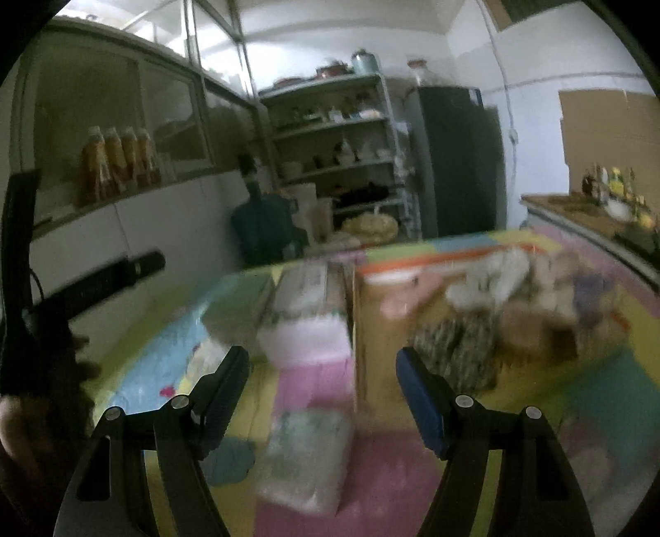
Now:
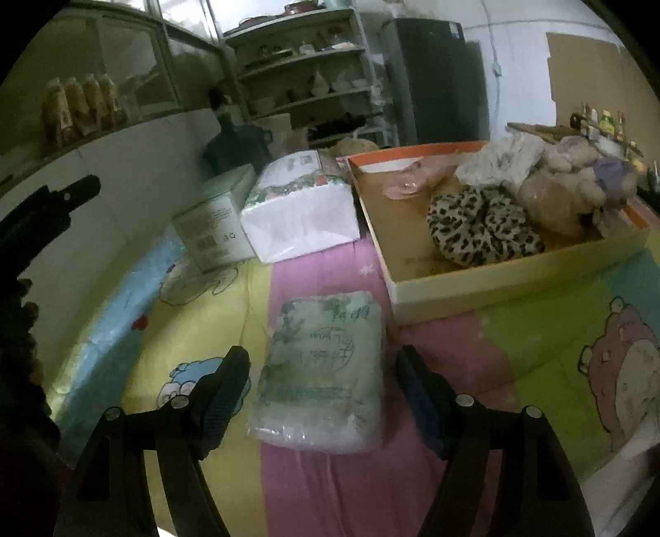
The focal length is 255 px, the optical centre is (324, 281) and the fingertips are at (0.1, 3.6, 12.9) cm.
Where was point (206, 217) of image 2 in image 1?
[229, 322]
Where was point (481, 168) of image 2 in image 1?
[467, 291]
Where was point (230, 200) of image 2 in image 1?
[250, 311]
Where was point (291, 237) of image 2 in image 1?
[296, 352]
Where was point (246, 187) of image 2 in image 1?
[264, 301]
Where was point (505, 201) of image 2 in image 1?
[479, 328]
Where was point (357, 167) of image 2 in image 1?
[361, 277]
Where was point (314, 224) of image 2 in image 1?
[315, 345]
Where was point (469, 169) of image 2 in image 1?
[456, 292]
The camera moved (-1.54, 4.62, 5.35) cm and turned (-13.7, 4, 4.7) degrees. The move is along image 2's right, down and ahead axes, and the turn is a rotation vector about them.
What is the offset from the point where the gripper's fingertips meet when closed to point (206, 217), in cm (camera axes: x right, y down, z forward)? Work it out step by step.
Same point in image 1: (229, 322)
Lens distortion: too large to triangulate
Estimated depth: about 19.0 cm
Right of the camera: about -9.8 cm
Down from the camera: about -5.4 cm
Offset = (right, down, depth) - fingertips = (-9.8, -5.4, 19.0) - (0.1, 3.6, 12.9) = (-9.9, -9.0, 6.1) cm
Between the fingers? no
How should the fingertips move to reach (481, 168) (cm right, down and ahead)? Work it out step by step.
Same point in image 1: (467, 291)
Lens distortion: too large to triangulate
Estimated depth: about 18.8 cm
Right of the camera: about 14.7 cm
Down from the camera: about -10.6 cm
Offset = (right, down, depth) - fingertips = (14.7, -10.6, 18.8) - (0.1, 3.6, 12.9) = (14.6, -14.2, 5.9) cm
Between the fingers? no
